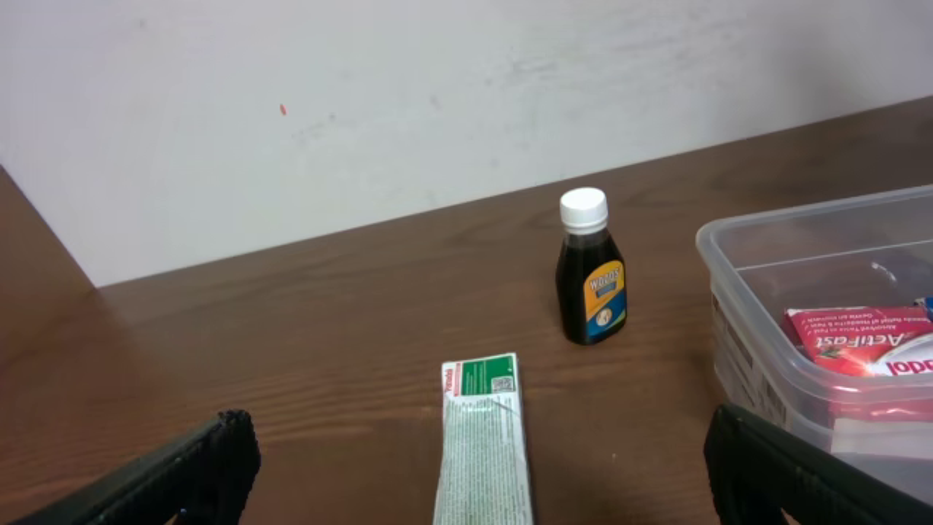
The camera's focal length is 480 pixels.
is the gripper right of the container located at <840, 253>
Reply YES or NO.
NO

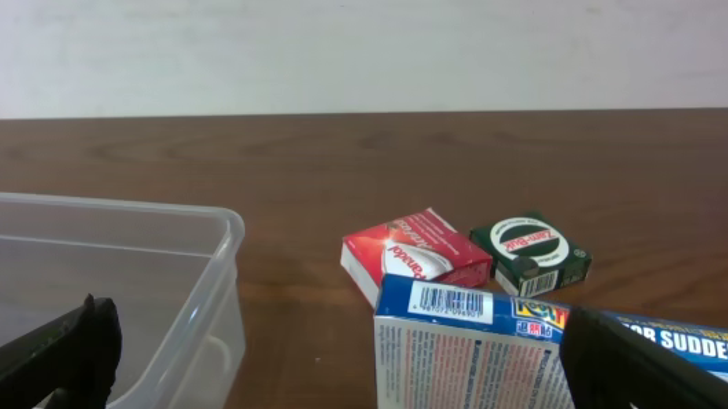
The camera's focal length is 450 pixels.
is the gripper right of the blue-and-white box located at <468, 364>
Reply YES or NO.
NO

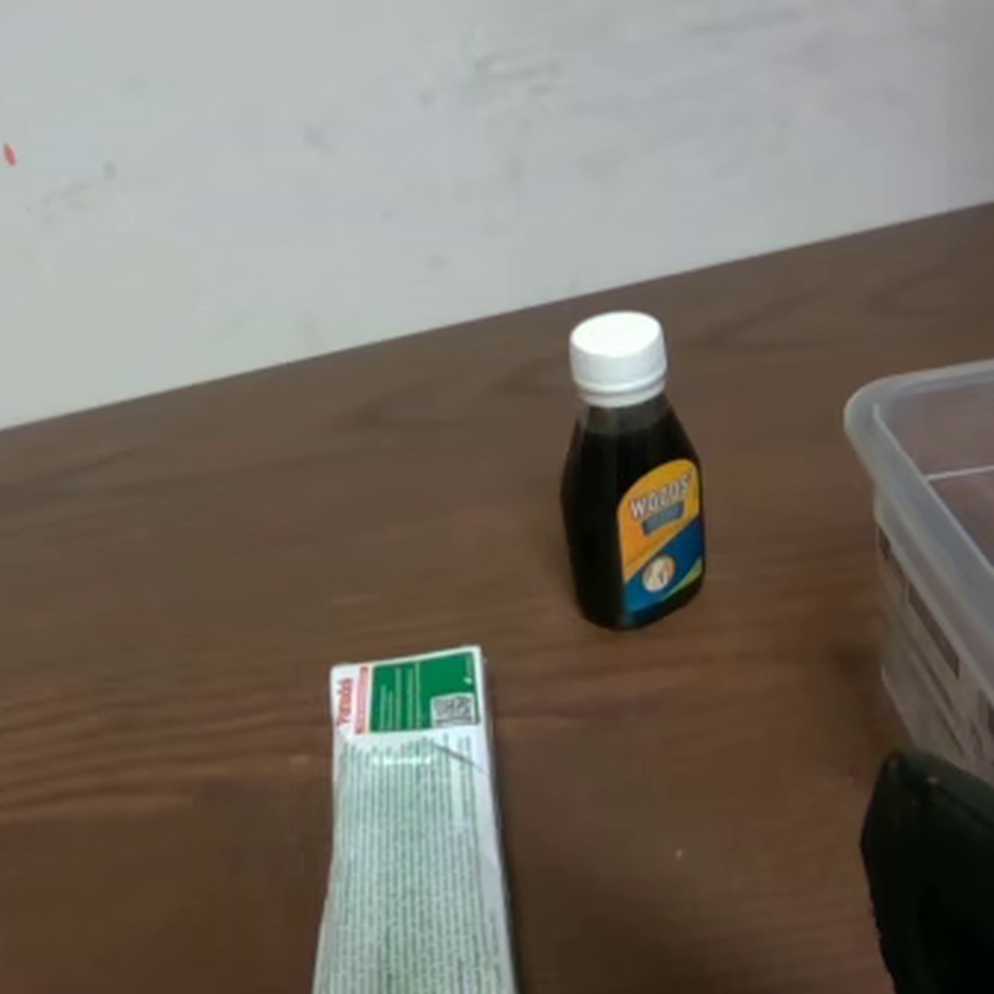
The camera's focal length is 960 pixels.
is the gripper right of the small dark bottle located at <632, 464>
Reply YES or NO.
NO

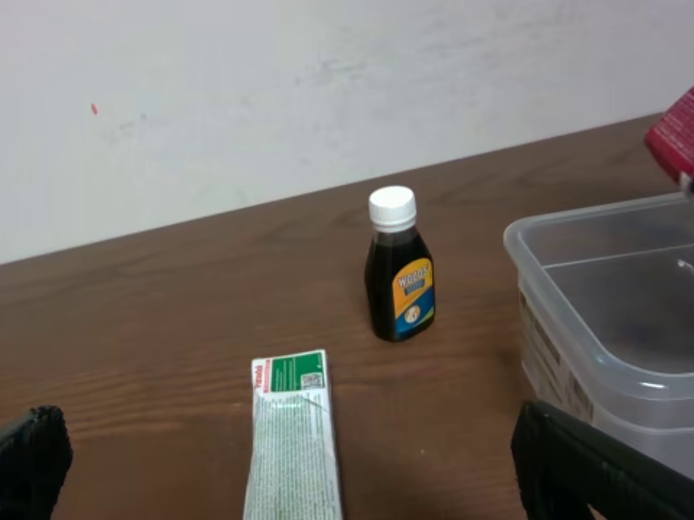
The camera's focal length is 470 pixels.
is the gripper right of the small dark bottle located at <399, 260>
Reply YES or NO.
NO

